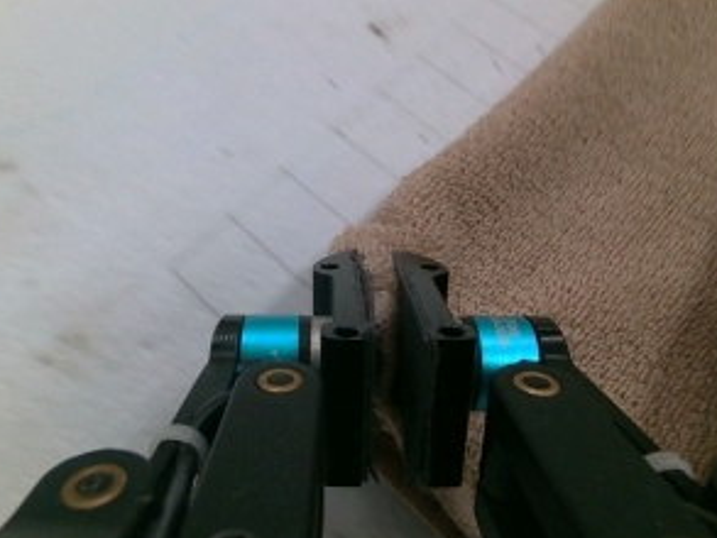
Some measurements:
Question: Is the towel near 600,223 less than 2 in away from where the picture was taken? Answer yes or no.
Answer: no

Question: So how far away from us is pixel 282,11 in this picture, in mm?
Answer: about 166 mm

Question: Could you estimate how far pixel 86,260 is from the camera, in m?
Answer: about 0.12 m

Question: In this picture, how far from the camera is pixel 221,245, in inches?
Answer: about 5 in

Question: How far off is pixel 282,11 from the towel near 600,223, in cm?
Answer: about 11 cm

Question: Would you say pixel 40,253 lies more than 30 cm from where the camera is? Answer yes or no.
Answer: no

